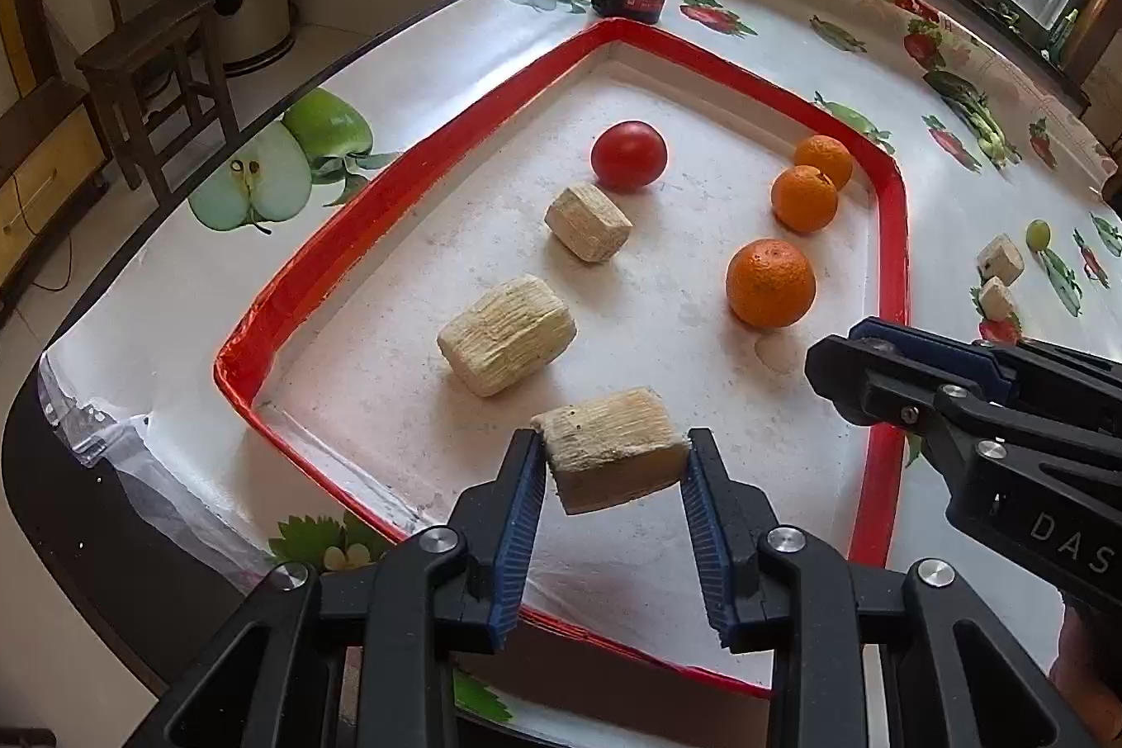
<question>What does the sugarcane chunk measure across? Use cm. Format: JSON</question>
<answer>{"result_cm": 2.9}</answer>
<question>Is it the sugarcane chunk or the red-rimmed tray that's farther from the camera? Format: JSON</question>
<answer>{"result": "red-rimmed tray"}</answer>
